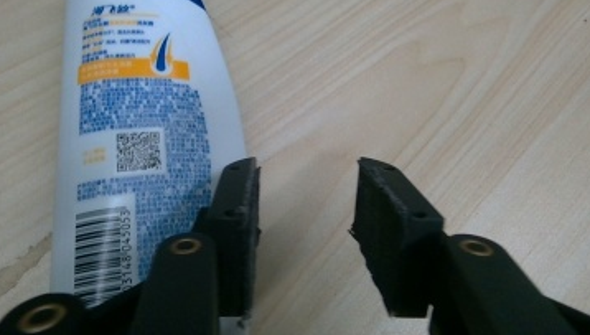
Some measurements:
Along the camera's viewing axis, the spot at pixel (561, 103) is 17.5 cm out.
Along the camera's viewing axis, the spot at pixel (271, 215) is 13.9 cm out.
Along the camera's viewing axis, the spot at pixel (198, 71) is 12.2 cm out.
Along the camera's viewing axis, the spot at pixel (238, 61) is 16.1 cm out.
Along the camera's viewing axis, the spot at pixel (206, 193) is 10.7 cm out.
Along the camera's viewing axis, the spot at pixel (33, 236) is 12.5 cm out.
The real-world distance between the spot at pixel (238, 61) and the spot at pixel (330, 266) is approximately 9.7 cm.
